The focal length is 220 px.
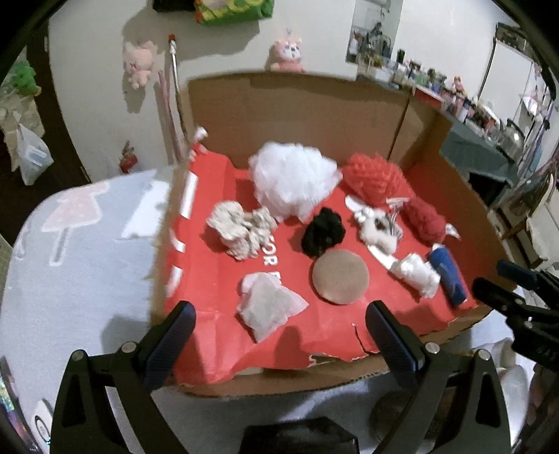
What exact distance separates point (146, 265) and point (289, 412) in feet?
0.627

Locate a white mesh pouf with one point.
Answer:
(293, 182)

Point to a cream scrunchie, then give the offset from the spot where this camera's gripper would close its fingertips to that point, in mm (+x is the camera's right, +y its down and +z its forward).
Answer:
[241,231], offset (-31, -44, 41)

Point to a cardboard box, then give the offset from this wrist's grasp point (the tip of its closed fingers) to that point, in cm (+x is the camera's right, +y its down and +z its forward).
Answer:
[297,112], offset (2.1, -19.0, 9.2)

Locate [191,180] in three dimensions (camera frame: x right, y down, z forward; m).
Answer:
(-0.092, -0.065, 0.205)

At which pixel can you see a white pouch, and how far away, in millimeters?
(269, 307), 161 millimeters

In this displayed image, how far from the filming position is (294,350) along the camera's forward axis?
0.503 ft

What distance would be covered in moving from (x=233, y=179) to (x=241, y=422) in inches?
10.31

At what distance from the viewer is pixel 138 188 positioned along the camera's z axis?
0.253 m

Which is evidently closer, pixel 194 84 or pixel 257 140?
pixel 194 84

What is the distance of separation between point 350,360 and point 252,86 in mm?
273

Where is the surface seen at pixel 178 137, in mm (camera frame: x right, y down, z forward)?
(-590, -613, 1039)

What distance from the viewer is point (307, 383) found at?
0.383ft

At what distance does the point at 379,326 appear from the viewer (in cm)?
9.1

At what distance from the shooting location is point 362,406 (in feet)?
0.430

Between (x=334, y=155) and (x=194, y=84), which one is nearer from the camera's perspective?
(x=194, y=84)

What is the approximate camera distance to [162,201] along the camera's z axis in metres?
0.239

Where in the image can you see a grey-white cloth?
(70, 244)

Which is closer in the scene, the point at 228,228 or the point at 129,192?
the point at 228,228

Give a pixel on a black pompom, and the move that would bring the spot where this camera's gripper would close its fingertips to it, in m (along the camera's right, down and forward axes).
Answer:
(323, 236), offset (0.040, -0.040, 0.062)

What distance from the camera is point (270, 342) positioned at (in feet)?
0.516

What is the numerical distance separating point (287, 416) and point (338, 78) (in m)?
0.335

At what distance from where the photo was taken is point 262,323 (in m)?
0.153
